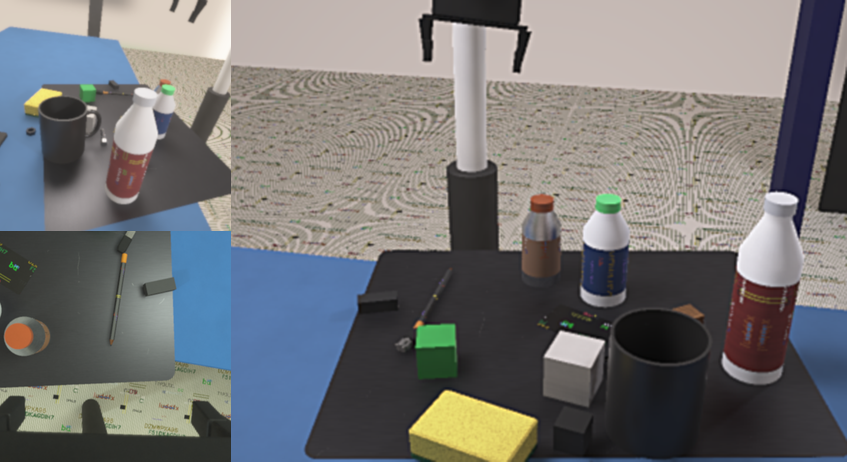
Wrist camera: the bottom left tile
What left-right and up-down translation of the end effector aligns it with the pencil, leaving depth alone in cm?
2 cm to the right, 7 cm up
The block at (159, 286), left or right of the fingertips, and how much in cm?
8 cm to the right
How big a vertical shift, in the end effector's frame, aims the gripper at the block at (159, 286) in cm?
8 cm up
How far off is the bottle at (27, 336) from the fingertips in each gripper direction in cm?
9 cm to the left, 2 cm up, 15 cm forward
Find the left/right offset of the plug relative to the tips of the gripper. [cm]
3 cm to the right
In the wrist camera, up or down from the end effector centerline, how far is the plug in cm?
15 cm up
